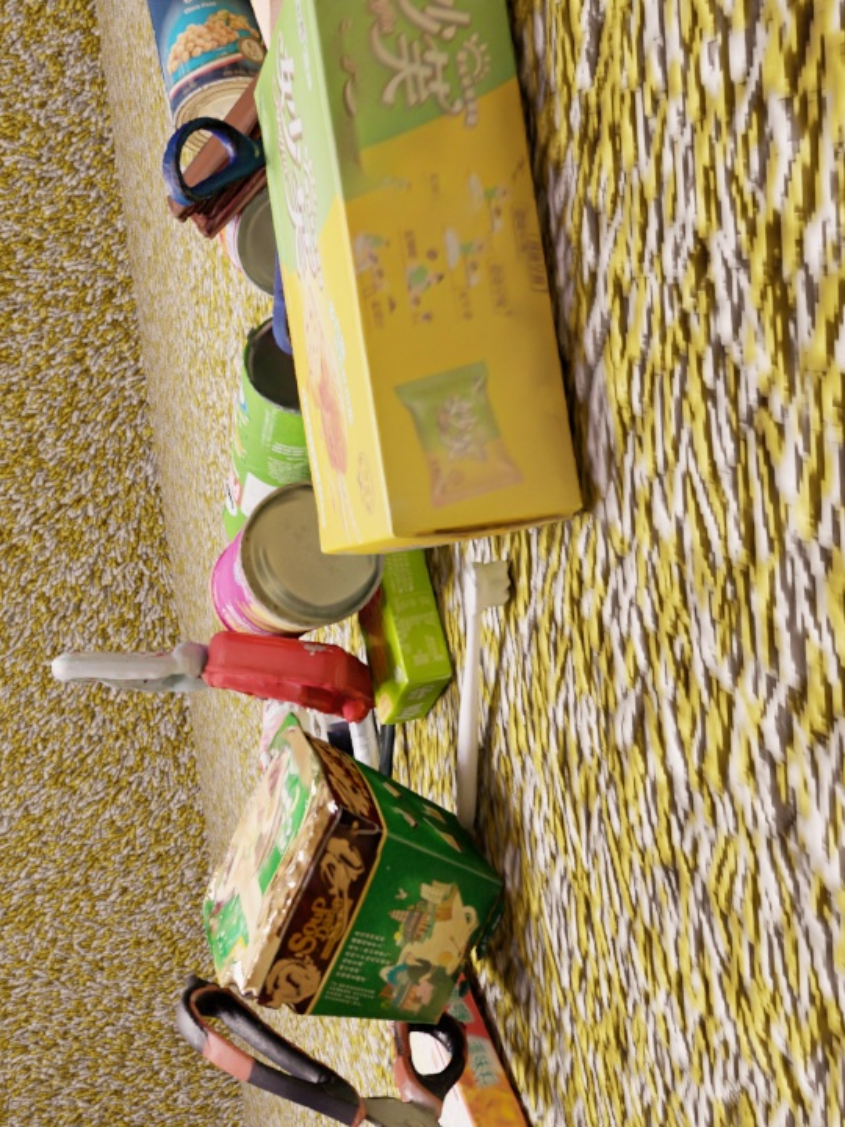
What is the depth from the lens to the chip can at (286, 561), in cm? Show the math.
Edges: (212, 572), (382, 571)
Actual size across the line of sight ≈ 9.1 cm
Size in the image = sqrt((382 - 212)^2 + (572 - 571)^2) = 170 px
Focal length ≈ 1440 px
Distance = focal length * actual size / size in the image = 1440 * 9.1 / 170 = 77.1 cm
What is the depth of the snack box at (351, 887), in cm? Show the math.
Edges: (232, 833), (465, 966)
Actual size across the line of sight ≈ 12.9 cm
Size in the image = sqrt((465 - 232)^2 + (966 - 833)^2) = 268 px
Distance = focal length * actual size / size in the image = 1440 * 12.9 / 268 = 69.3 cm
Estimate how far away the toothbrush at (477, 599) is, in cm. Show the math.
Edges: (481, 561), (472, 829)
Actual size across the line of sight ≈ 11.9 cm
Size in the image = sqrt((481 - 472)^2 + (829 - 561)^2) = 268 px
Distance = focal length * actual size / size in the image = 1440 * 11.9 / 268 = 63.9 cm
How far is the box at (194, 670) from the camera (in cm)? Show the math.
Edges: (55, 658), (375, 702)
Actual size across the line of sight ≈ 18.2 cm
Size in the image = sqrt((375 - 55)^2 + (702 - 658)^2) = 323 px
Distance = focal length * actual size / size in the image = 1440 * 18.2 / 323 = 81.1 cm
